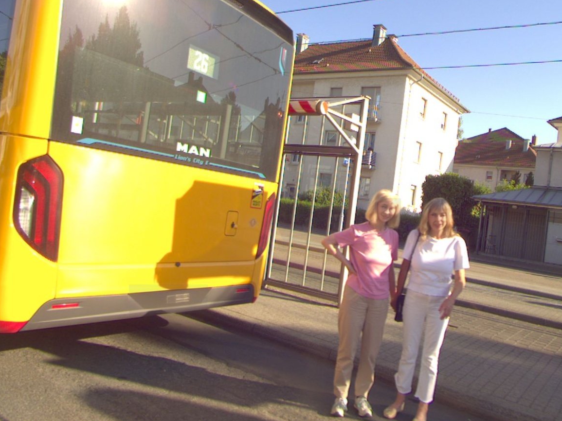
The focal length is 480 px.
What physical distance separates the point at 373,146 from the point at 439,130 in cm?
702

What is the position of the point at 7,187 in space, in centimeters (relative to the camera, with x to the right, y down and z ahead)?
(-166, -14, 324)

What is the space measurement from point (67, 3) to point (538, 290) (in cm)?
1169

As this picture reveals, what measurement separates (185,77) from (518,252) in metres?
22.5

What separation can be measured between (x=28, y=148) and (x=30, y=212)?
1.30ft

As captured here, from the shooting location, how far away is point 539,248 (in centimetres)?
2172

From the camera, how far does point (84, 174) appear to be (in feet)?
11.3

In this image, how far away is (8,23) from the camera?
323 cm

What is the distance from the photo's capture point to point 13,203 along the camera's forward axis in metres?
3.25

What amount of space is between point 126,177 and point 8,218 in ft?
2.47

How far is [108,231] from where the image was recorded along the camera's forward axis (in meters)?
3.61

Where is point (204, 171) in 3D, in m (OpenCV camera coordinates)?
(-0.62, -0.31, 4.16)

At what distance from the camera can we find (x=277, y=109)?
4764 millimetres

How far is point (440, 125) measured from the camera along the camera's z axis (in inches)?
1346

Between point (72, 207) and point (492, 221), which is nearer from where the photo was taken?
point (72, 207)

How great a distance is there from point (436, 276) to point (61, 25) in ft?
9.80

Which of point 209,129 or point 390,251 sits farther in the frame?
point 209,129

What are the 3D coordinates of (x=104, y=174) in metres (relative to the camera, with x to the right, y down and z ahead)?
(-1.21, -0.24, 3.56)

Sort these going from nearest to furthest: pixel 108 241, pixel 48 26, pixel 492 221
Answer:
pixel 48 26 → pixel 108 241 → pixel 492 221

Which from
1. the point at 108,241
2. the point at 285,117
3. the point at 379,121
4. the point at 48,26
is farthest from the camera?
the point at 379,121

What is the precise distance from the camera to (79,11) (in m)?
3.24

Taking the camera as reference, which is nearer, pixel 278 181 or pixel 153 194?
pixel 153 194

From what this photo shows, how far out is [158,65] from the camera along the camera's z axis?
148 inches
